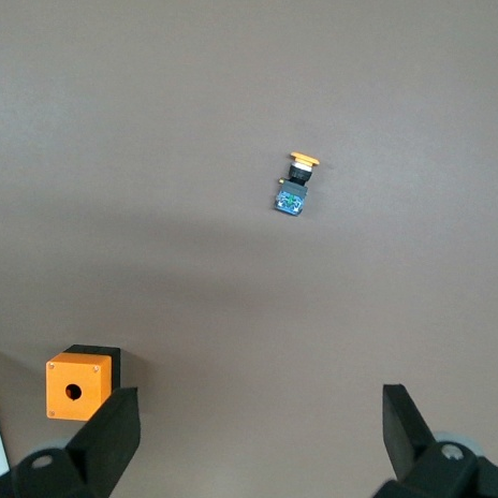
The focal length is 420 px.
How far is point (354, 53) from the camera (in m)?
0.531
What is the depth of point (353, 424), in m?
0.590
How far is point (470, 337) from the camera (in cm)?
57.1
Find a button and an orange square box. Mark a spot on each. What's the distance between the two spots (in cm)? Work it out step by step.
Button: pixel (295, 187), depth ≈ 52.9 cm
Orange square box: pixel (78, 383), depth ≈ 52.8 cm
Gap in the image plane ≈ 37.4 cm
Depth gap = 52.9 − 52.8 = 0.1 cm
Straight-line distance = √(gap in the image plane² + depth gap²) = √(37.4² + 0.1²) = 37.4 cm
